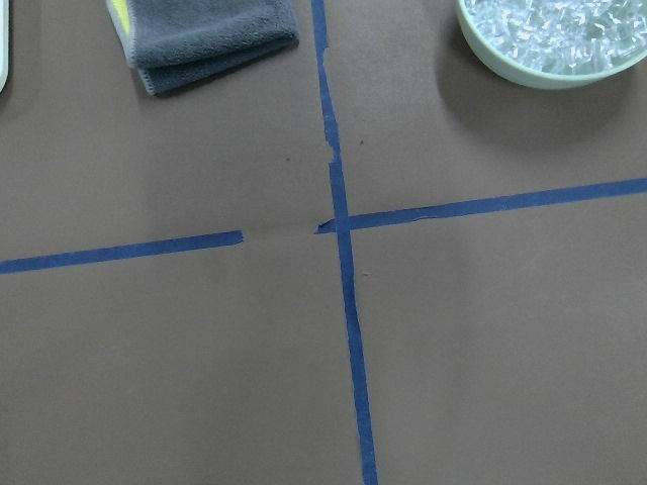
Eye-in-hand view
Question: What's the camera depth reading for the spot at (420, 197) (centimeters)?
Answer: 33.1 cm.

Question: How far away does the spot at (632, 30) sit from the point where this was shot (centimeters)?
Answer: 28.9 cm.

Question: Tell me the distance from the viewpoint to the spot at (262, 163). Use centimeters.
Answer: 34.2 cm.

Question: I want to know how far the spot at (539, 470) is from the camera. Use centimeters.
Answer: 30.6 cm.

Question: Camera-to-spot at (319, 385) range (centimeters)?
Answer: 32.3 cm.

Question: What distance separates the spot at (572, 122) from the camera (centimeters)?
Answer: 32.8 cm.

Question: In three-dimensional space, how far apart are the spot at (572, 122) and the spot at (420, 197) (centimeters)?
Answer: 11.9 cm.

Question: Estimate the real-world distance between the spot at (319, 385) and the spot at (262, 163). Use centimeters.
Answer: 16.4 cm.

